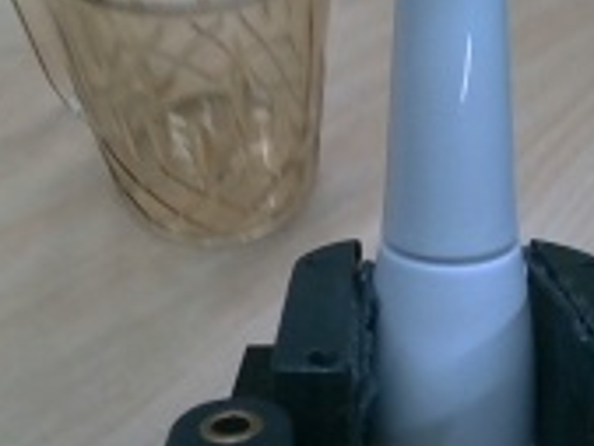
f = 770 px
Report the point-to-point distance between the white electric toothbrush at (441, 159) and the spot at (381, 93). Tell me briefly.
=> Looks like 8.5 inches.
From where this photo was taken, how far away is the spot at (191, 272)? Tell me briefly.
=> Somewhere near 10.0 inches.
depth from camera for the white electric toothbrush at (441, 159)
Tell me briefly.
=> It's roughly 3.5 inches from the lens.
